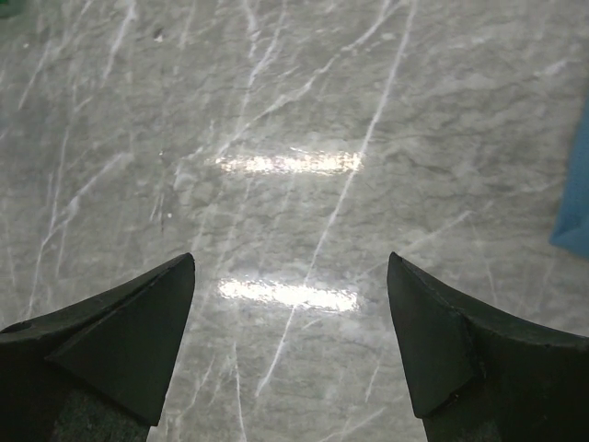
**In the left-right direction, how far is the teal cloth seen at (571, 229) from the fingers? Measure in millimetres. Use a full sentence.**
Laterally, the teal cloth seen at (571, 229) lies away from the gripper tips by 167 millimetres to the right.

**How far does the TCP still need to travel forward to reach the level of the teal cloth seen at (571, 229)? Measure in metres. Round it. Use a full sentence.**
Along the tool axis, the teal cloth seen at (571, 229) sits beyond the tool tip by 0.05 metres.

